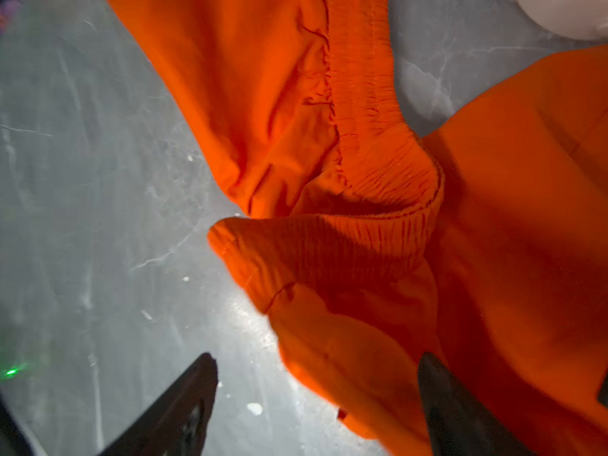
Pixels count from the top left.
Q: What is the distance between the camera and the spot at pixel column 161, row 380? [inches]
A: 9.5 in
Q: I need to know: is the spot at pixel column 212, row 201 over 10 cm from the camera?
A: yes
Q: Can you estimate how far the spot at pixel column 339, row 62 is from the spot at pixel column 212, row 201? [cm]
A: 14.9 cm
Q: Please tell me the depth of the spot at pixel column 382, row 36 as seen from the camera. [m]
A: 0.166 m
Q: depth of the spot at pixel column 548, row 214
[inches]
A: 5.4 in
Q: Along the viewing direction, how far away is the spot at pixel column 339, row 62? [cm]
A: 17.0 cm
